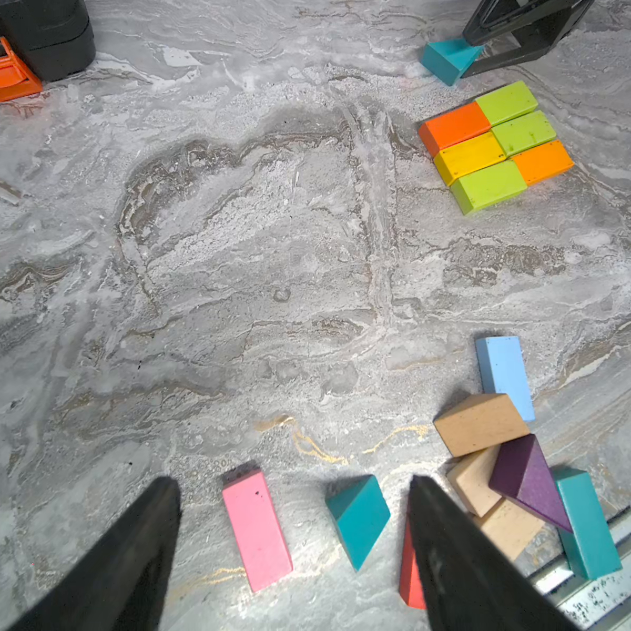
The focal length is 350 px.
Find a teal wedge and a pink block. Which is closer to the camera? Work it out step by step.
Teal wedge: at (448, 59), depth: about 33.3 cm
Pink block: at (256, 530), depth: about 23.3 cm
Compare the depths: 23.3 < 33.3
Closer to the camera: pink block
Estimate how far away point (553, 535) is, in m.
0.262
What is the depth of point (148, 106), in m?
0.315
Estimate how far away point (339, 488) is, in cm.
25.5
